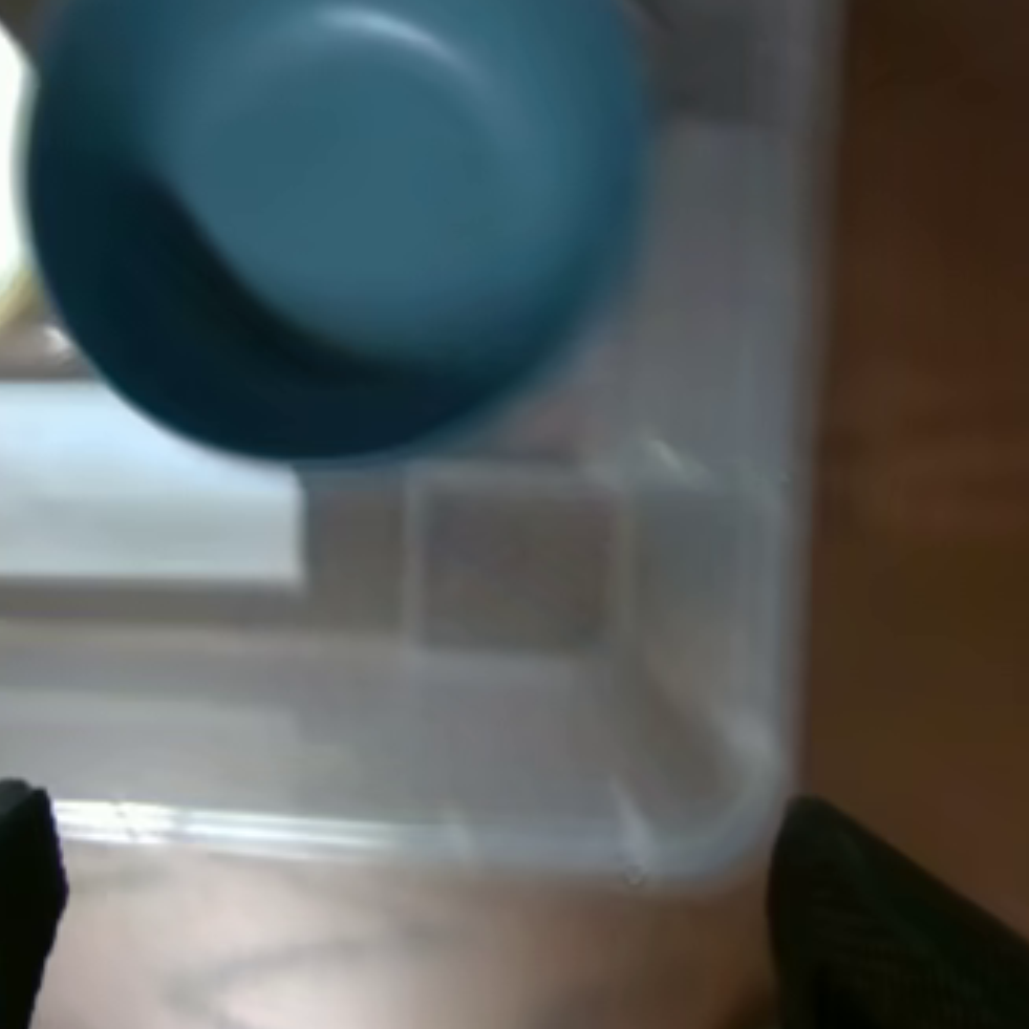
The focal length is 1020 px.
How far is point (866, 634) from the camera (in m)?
0.364
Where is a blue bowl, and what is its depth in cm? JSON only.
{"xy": [335, 152], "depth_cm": 32.6}
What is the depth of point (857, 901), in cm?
7.4
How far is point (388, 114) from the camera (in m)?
0.320
